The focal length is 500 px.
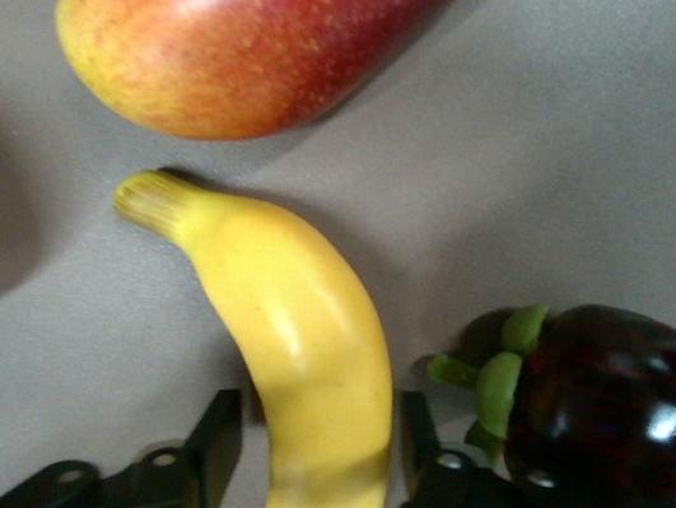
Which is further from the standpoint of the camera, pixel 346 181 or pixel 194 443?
pixel 346 181

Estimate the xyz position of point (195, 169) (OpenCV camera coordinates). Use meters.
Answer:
(-0.045, -0.026, 0.155)

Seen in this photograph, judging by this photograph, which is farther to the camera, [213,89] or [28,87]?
[28,87]

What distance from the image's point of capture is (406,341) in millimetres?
162

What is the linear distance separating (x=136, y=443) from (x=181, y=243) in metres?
0.081

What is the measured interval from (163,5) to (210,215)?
0.178ft

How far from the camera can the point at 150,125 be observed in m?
0.121

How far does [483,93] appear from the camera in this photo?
0.480 ft

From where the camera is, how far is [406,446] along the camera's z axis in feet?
0.491

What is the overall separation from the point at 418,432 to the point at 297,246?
0.060m

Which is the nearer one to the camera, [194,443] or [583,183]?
[194,443]

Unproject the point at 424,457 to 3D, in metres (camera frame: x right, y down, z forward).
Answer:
(0.022, 0.051, 0.122)

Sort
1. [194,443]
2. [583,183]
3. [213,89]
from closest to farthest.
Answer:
1. [213,89]
2. [194,443]
3. [583,183]

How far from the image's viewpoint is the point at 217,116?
0.114 m

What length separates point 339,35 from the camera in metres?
0.102

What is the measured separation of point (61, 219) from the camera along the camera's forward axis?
0.525ft

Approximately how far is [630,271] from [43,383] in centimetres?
19.9

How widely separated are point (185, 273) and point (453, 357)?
9.2cm

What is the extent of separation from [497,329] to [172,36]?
125mm

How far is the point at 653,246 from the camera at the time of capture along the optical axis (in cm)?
15.2

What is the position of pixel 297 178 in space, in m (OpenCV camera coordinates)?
(-0.013, -0.023, 0.154)

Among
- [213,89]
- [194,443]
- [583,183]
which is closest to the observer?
[213,89]

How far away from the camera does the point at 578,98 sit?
14.5 cm
